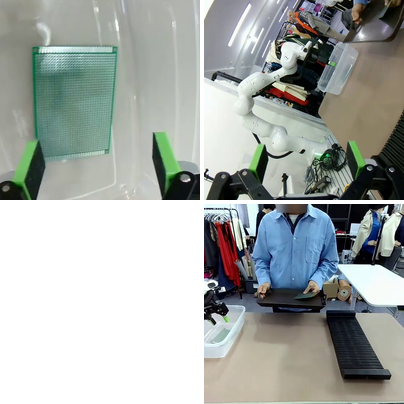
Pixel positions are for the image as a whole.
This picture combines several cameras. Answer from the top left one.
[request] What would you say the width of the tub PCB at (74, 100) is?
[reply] The true width of the tub PCB at (74, 100) is 0.08 meters.
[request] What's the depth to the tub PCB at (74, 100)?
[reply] The estimated depth of the tub PCB at (74, 100) from the camera is 0.23 meters.
